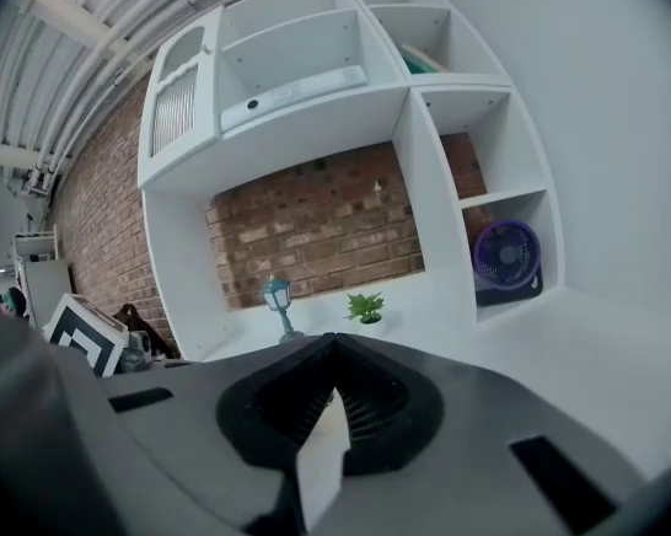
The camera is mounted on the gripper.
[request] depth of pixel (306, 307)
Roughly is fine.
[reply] about 23 inches
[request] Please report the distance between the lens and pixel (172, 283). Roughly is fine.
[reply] about 17 inches
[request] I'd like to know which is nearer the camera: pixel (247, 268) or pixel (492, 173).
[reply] pixel (492, 173)
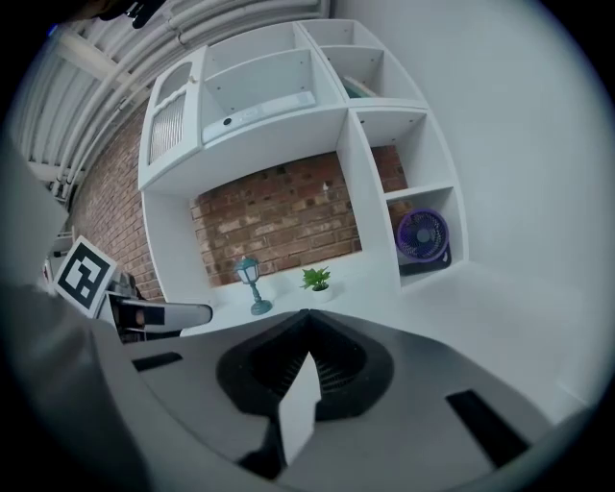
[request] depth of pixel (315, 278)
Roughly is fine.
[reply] about 17 inches
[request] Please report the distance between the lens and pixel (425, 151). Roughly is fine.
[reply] about 14 inches
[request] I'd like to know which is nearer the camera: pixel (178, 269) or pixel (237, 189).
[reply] pixel (178, 269)
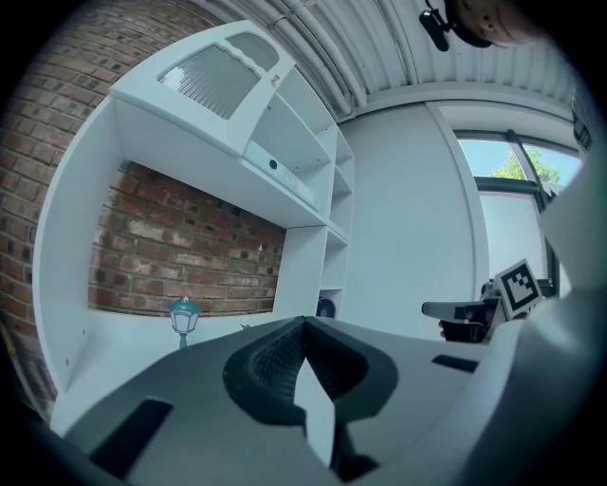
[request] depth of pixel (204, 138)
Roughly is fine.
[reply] about 8 inches
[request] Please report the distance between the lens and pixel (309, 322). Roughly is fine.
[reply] about 4 inches
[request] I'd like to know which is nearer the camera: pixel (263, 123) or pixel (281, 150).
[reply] pixel (263, 123)
